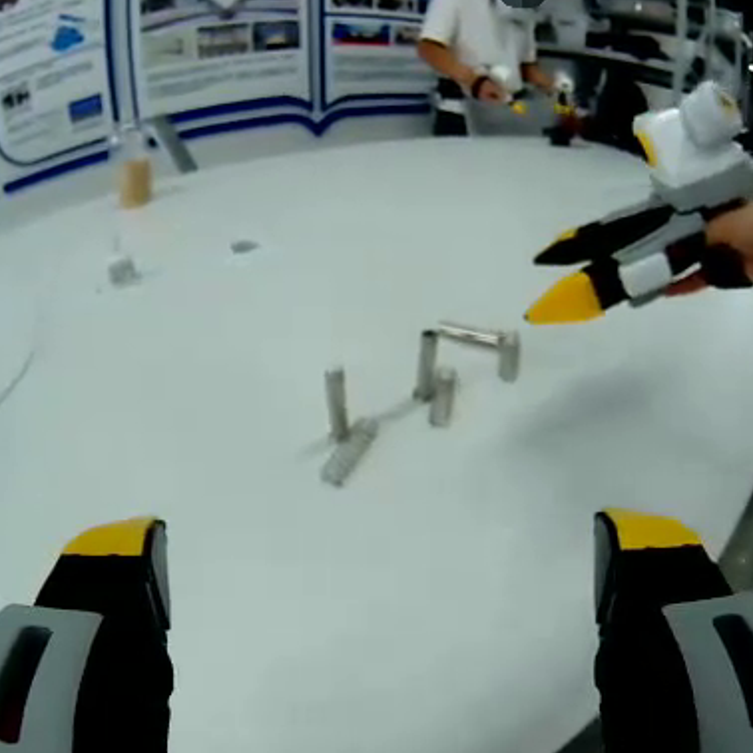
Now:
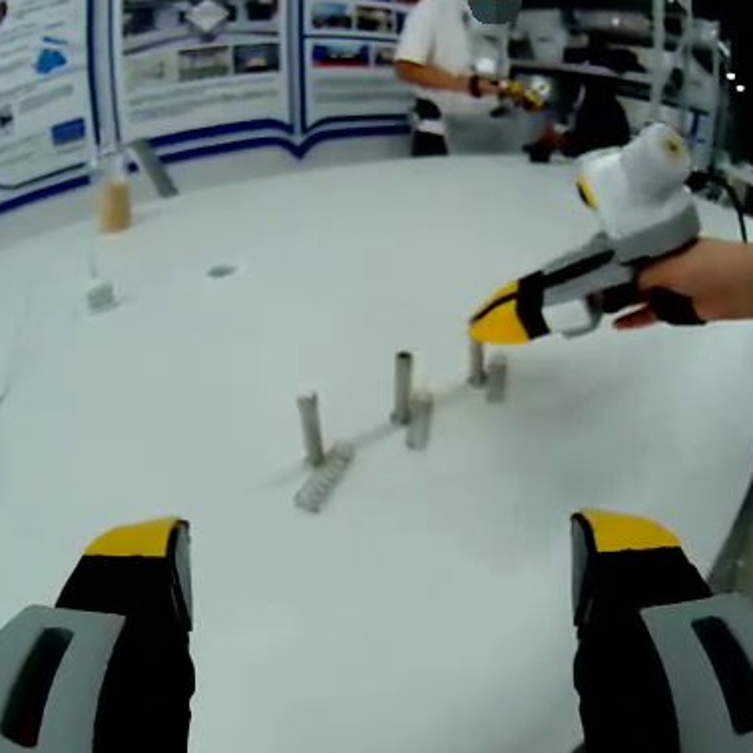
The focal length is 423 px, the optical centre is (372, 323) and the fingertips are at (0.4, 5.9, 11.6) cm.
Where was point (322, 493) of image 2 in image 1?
[346, 467]
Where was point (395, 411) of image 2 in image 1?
[418, 388]
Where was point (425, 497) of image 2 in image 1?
[447, 475]
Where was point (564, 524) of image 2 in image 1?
[587, 519]
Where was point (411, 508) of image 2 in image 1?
[433, 485]
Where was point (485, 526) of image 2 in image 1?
[506, 505]
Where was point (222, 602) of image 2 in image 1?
[241, 578]
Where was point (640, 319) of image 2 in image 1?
[687, 286]
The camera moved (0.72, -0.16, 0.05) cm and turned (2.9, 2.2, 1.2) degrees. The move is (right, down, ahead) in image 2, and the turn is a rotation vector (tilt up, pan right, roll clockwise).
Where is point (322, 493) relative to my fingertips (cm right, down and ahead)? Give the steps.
Match in image 1: (346, 467)
Lens distortion: too large to triangulate
Depth by eye ≈ 25.1 cm
Right of the camera ≈ -3.2 cm
Down from the camera ≈ 10.7 cm
From the fingertips = (right, down, depth) − fingertips = (-3.2, 10.7, 25.1) − (0.4, 5.9, 11.6) = (-3.6, 4.8, 13.5) cm
Between the fingers? no
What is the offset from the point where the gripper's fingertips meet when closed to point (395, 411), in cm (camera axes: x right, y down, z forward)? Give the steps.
Match in image 1: (418, 388)
Lens distortion: small
Corrected for the turn = (418, 388) rotated by (-2.9, -2.2, -1.2) degrees = (404, 409)
Parallax in x = 404 − 395 = 9 px, too small to triangulate
Depth by eye ≈ 30.6 cm
Right of the camera = (x − centre x) × depth ÷ focal length = (395 − 372) × 30.6 ÷ 423 = 1.7 cm
Down from the camera = (y − centre y) × depth ÷ focal length = (411 − 323) × 30.6 ÷ 423 = 6.4 cm
From the fingertips = (right, down, depth) − fingertips = (1.7, 6.4, 30.6) − (0.4, 5.9, 11.6) = (1.3, 0.5, 19.0) cm
Between the fingers? no
